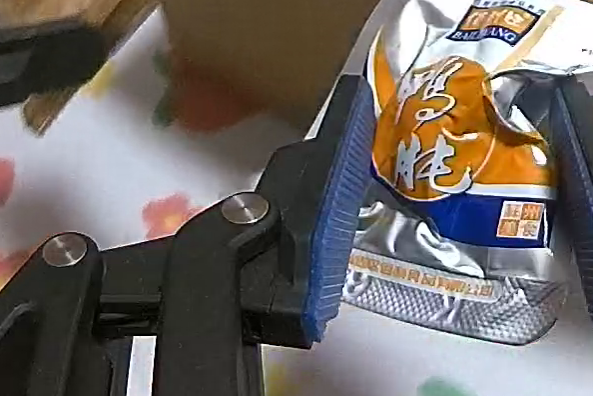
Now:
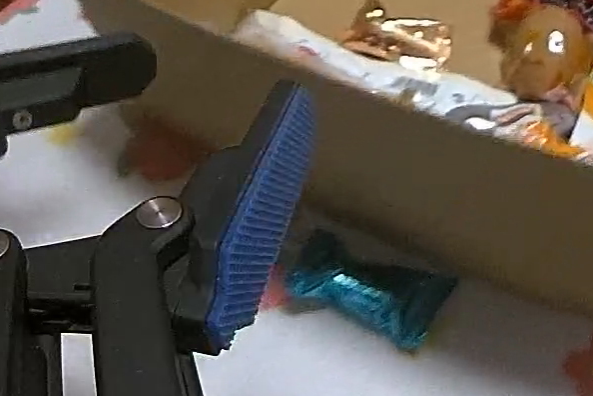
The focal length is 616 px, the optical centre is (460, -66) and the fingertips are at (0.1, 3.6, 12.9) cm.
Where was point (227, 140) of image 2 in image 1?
[283, 87]
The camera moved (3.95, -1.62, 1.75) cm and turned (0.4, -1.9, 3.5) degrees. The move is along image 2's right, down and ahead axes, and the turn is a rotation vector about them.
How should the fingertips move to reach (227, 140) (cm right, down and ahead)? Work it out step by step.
Same point in image 1: (283, 87)
Lens distortion: too large to triangulate
Depth by eye ≈ 25.5 cm
Right of the camera ≈ -10.6 cm
Down from the camera ≈ 9.4 cm
From the fingertips = (right, down, depth) - fingertips = (-10.6, 9.4, 25.5) - (0.1, 3.6, 12.9) = (-10.7, 5.8, 12.6) cm
Between the fingers? no
